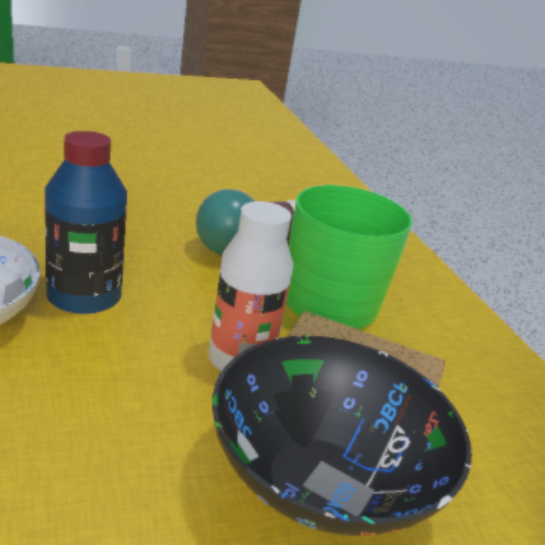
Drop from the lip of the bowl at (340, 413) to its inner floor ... 4.7 cm
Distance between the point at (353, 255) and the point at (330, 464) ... 15.0 cm
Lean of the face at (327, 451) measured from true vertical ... 90 degrees
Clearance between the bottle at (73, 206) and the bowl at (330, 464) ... 13.3 cm
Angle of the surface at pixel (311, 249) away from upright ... 2 degrees
